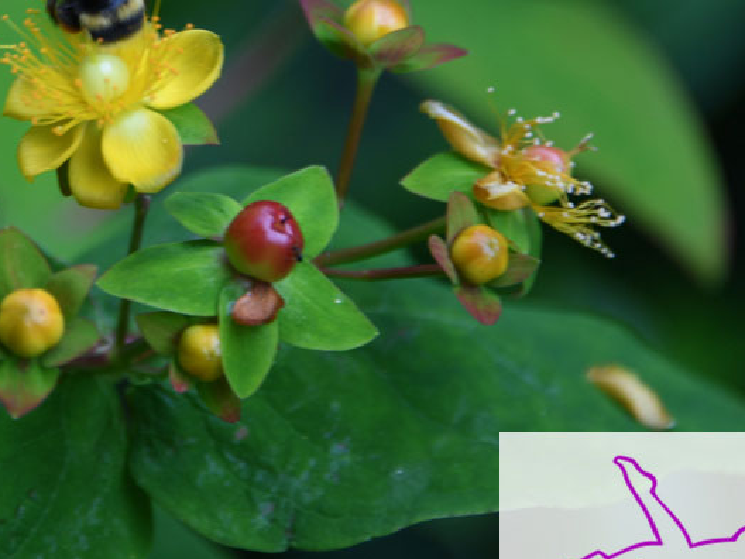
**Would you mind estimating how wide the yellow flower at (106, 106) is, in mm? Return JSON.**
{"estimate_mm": 21}

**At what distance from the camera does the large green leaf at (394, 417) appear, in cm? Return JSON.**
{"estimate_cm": 20.0}

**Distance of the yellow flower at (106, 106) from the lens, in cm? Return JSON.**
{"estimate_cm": 19.8}

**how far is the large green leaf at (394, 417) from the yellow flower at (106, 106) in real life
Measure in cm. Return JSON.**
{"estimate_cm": 4.1}

